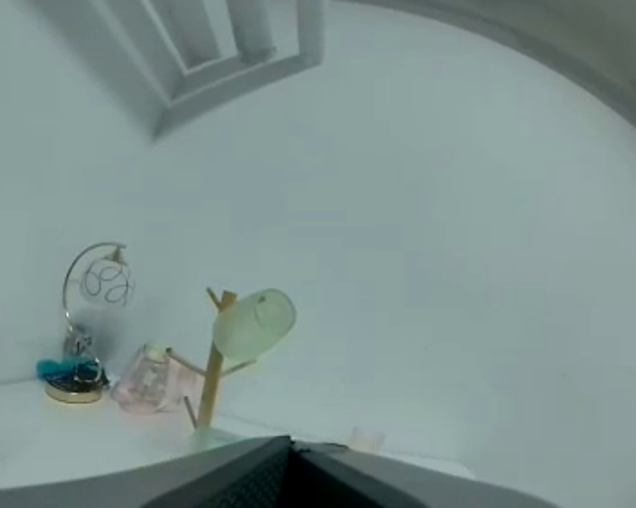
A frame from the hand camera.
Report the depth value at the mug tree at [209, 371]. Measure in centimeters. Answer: 33.0 centimeters
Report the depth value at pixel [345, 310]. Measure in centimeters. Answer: 73.5 centimeters
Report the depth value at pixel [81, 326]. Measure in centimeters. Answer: 58.6 centimeters
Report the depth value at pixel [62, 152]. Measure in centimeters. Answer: 50.7 centimeters
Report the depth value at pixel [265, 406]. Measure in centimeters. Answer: 66.2 centimeters
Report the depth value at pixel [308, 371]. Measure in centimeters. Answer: 69.0 centimeters
